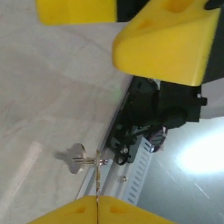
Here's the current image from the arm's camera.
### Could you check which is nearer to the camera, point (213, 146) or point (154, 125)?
point (154, 125)

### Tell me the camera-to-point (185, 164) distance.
approx. 24.7 inches

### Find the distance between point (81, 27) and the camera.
approx. 18.4 inches

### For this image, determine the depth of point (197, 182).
approx. 25.7 inches

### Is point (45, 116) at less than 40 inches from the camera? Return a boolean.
true

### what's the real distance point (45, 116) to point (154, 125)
approx. 7.8 inches

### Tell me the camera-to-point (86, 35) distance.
approx. 18.6 inches

